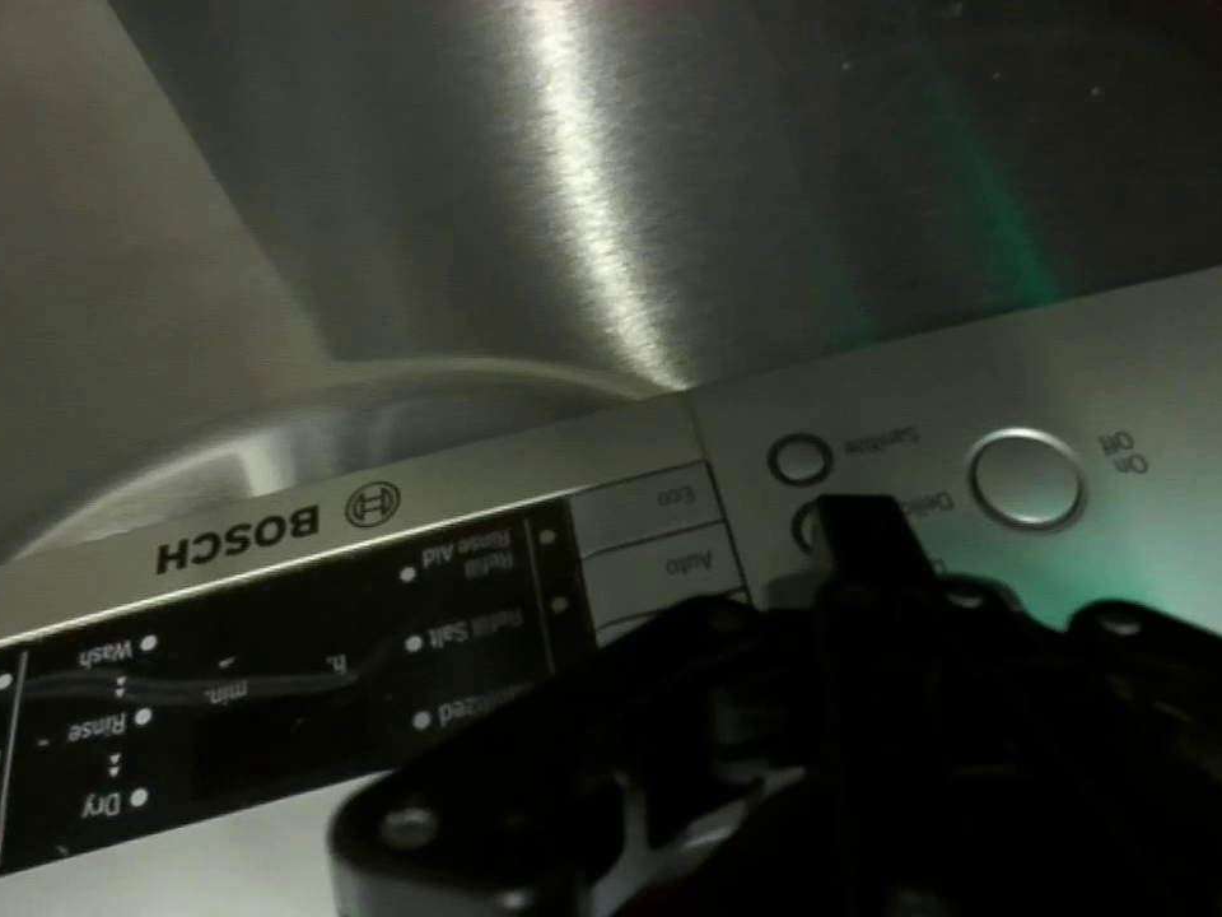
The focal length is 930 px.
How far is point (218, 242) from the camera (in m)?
0.296
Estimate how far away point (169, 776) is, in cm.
16.9
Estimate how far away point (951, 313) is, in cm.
23.1
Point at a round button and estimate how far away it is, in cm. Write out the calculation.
Location: (1026, 482)
Edges: (968, 479), (1082, 479)
Size in pixels = 1082 - 968 = 114 px
True size ≈ 2.2 cm
Depth = focal length × true size / size in pixels = 930 × 2.2 / 114 = 17.9 cm
